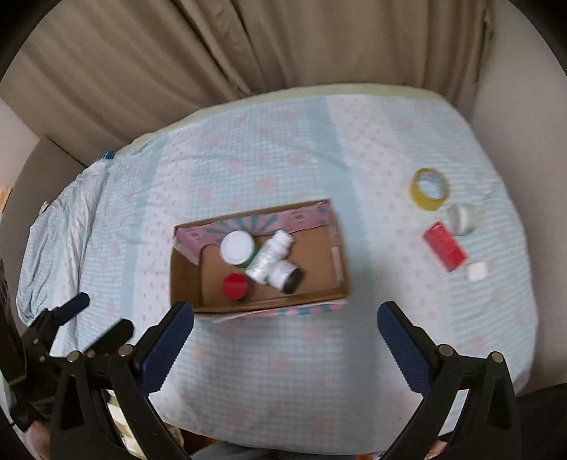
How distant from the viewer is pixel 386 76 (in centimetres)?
59.5

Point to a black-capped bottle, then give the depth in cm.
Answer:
(287,275), 37.9 cm

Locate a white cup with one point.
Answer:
[462, 218]

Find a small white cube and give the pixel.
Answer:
[477,271]

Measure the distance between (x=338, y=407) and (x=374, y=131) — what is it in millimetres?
672

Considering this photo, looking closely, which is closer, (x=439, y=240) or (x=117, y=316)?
(x=439, y=240)

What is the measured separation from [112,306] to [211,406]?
42.2cm

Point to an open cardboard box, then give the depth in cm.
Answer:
(184, 280), 40.5 cm

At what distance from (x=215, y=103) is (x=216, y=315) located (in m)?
0.83

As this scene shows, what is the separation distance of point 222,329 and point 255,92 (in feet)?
2.94

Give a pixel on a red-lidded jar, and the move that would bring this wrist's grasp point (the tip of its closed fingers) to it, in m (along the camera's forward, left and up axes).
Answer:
[235, 286], offset (0.270, 0.091, -0.057)

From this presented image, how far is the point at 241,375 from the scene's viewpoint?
0.36 metres

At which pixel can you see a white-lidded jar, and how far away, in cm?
[236,247], 41.8 cm

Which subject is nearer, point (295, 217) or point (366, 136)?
point (295, 217)

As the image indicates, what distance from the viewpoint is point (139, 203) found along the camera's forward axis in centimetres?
61.3

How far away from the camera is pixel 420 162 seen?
45.7cm

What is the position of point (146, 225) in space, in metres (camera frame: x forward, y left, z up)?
(0.568, 0.412, 0.036)

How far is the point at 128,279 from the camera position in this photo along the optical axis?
0.51 metres

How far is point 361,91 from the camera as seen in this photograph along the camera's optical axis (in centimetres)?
59.6

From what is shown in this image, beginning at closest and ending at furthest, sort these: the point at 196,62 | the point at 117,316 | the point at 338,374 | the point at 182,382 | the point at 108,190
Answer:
1. the point at 338,374
2. the point at 182,382
3. the point at 117,316
4. the point at 196,62
5. the point at 108,190

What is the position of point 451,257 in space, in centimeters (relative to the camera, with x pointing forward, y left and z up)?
(33.0, -33.0, -3.9)

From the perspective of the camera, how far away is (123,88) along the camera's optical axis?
1.847ft

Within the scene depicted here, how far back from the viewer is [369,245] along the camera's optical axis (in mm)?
416
